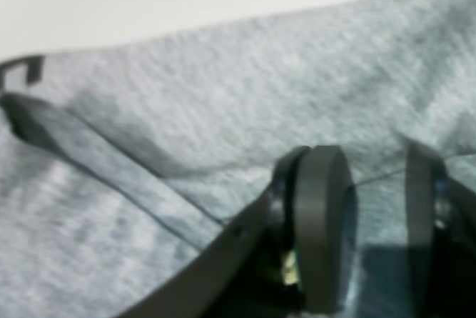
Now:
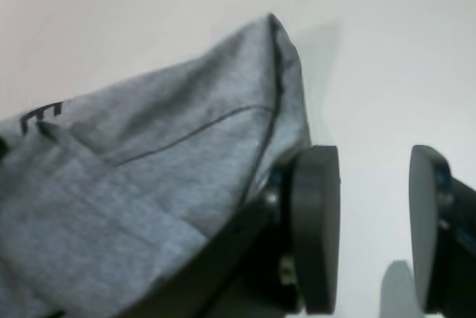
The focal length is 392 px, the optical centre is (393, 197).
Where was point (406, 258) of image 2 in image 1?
out of view
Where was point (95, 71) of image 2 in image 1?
out of view
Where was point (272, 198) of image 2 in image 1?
on the gripper
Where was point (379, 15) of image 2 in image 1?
out of view
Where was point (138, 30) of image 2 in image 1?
out of view
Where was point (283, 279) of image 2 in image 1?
on the gripper
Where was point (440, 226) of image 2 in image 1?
on the gripper
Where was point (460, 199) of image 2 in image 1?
on the gripper
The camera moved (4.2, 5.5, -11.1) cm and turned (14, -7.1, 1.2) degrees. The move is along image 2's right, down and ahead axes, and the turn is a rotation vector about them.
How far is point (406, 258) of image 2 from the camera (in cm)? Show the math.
Match in image 1: out of view, so can't triangulate
Depth by eye ≈ 19.5 cm
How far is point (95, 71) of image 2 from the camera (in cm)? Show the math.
Match in image 1: out of view, so can't triangulate
Depth by eye ≈ 26.0 cm
